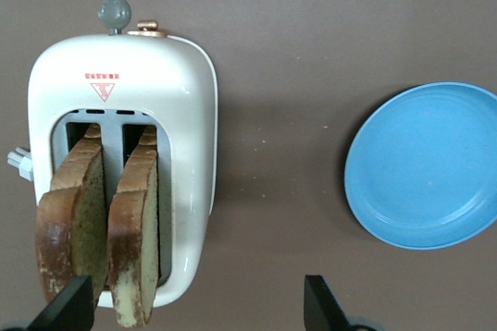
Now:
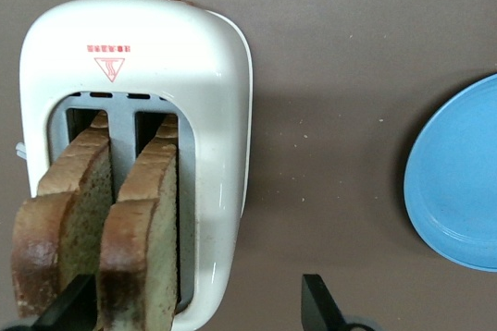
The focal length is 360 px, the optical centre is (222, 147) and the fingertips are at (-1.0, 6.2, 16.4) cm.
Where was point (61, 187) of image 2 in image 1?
[69, 183]
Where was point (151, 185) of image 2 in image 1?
[141, 180]
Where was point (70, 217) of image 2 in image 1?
[77, 206]
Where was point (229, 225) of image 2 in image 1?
[199, 211]
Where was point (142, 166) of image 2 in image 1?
[132, 167]
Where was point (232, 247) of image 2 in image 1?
[203, 232]
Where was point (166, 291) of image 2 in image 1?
[151, 266]
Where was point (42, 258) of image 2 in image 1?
[59, 235]
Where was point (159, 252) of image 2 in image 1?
[147, 233]
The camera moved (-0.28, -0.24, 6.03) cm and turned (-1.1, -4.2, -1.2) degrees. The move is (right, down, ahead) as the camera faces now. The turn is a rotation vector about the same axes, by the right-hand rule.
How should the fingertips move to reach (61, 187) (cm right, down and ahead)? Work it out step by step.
Same point in image 1: (69, 183)
Lens distortion: small
With the camera's turn undone = (69, 183) rotated by (1.1, 4.2, 1.2) degrees = (99, 172)
Disparity in x = 99 - 61 = 38 px
Pixels from centre = 99 - 222 = -123 px
Depth = (focal length * move right - pixels from centre * move ahead) / disparity = (360 * (-0.28) - (-123) * 6.03) / 38 = (-100.8 - (-741.69)) / 38 = 640.89 / 38 = 16.9 cm
Right of the camera = (x - centre x) * depth / focal length = (61 - 222) * 16.9 / 360 = -7.6 cm
Down from the camera = (y - centre y) * depth / focal length = (187 - 147) * 16.9 / 360 = 1.9 cm
Offset = (right, down, depth) - fingertips = (-7.6, 1.9, 16.9) - (-1.0, 6.2, 16.4) = (-6.6, -4.3, 0.5) cm
Between the fingers? no
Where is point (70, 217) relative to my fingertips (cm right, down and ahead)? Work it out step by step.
Same point in image 1: (77, 206)
Lens distortion: small
With the camera's turn undone = (77, 206) rotated by (1.1, 4.2, 1.2) degrees = (106, 195)
Disparity in x = 106 - 70 = 36 px
Pixels from centre = 106 - 222 = -116 px
Depth = (focal length * move right - pixels from centre * move ahead) / disparity = (360 * (-0.28) - (-116) * 6.03) / 36 = (-100.8 - (-699.48)) / 36 = 598.68 / 36 = 16.6 cm
Right of the camera = (x - centre x) * depth / focal length = (70 - 222) * 16.6 / 360 = -7.0 cm
Down from the camera = (y - centre y) * depth / focal length = (217 - 147) * 16.6 / 360 = 3.2 cm
Offset = (right, down, depth) - fingertips = (-7.0, 3.2, 16.6) - (-1.0, 6.2, 16.4) = (-6.0, -3.0, 0.2) cm
Between the fingers? no
